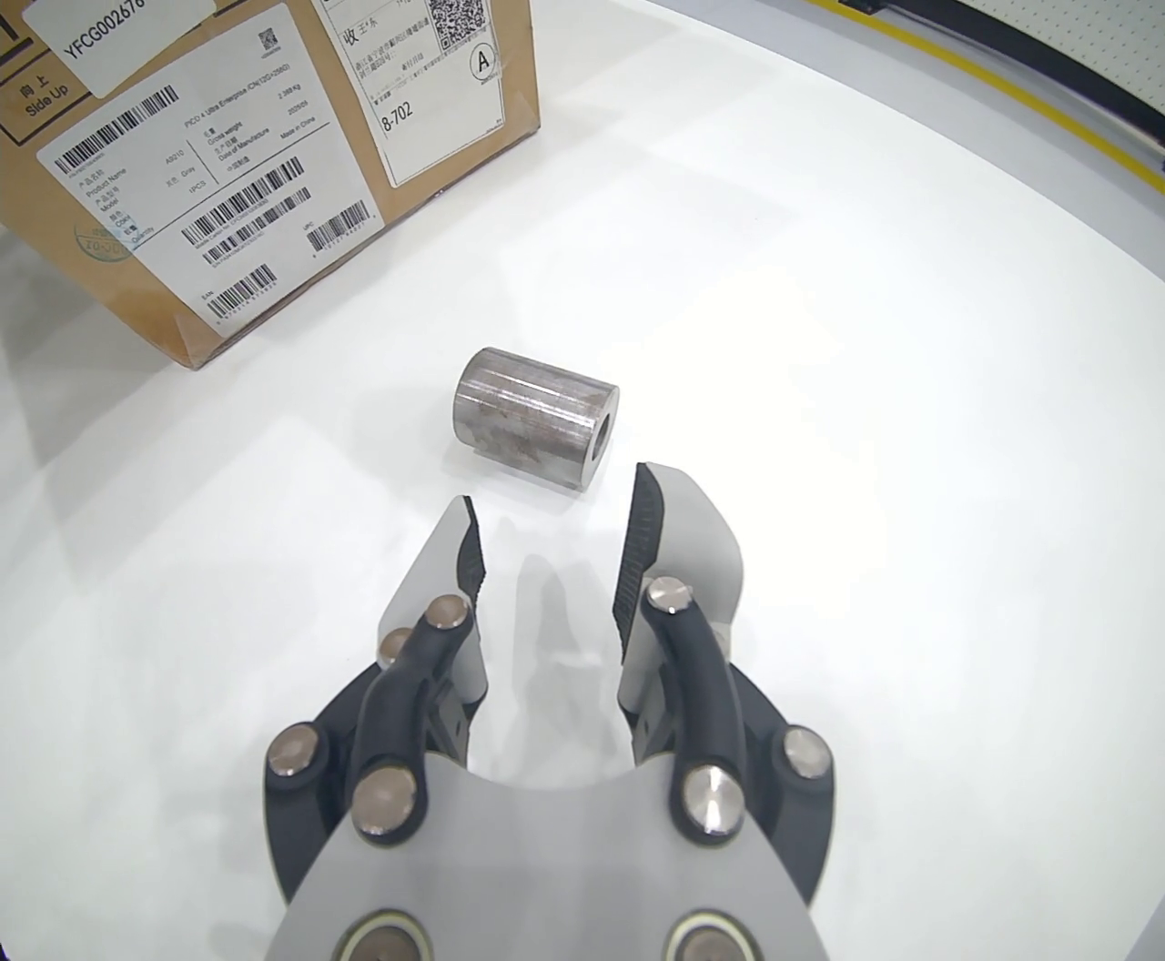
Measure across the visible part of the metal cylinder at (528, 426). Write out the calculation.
True size: about 3.9 cm
Edge pixels: (515, 469), (548, 365)
Size in pixels = sqrt((548 - 515)^2 + (469 - 365)^2) = 109 px
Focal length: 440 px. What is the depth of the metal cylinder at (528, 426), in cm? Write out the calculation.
Distance = focal length * true size / size in pixels = 440 * 3.9 / 109 = 15.7 cm
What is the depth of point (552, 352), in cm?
19.1
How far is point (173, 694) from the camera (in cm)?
15.9
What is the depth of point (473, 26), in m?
0.178
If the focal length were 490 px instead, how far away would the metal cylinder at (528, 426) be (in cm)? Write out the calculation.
Distance = focal length * true size / size in pixels = 490 * 3.9 / 109 = 17.5 cm
